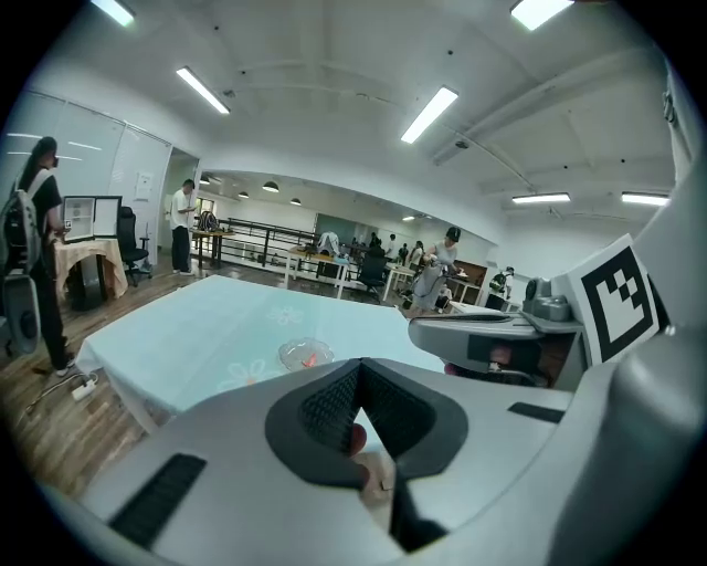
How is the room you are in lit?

Brightly, by ceiling strip lights

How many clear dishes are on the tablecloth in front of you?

One

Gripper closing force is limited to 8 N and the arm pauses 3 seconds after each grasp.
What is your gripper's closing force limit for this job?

The gripper's closing force is limited to 8 N.

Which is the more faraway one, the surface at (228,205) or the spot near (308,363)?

The surface at (228,205).

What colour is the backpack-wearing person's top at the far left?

Black

